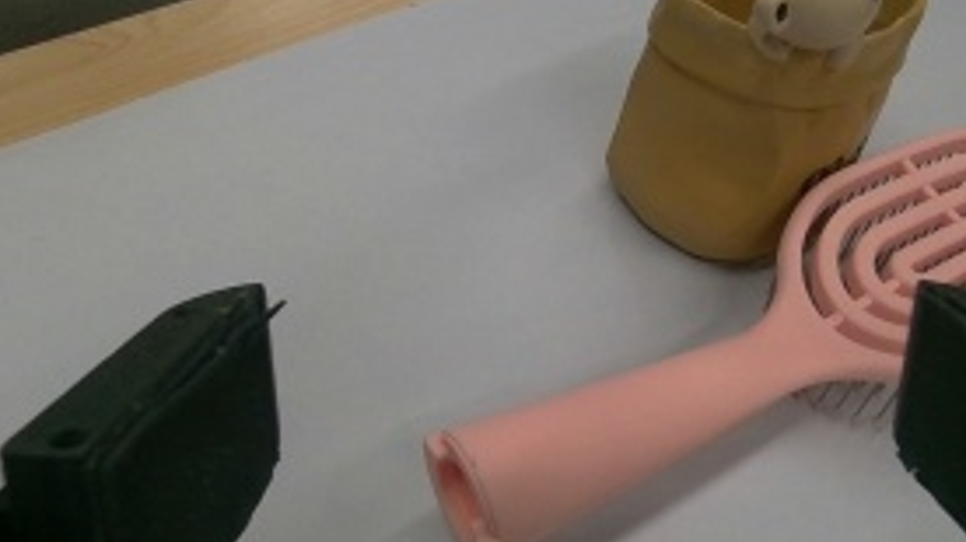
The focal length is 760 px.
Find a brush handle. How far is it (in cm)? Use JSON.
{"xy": [540, 459], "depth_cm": 15.9}
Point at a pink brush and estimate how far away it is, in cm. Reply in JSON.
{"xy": [953, 215], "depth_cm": 21.4}
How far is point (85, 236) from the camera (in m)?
0.241
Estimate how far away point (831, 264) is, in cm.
20.4
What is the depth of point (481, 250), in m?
0.244
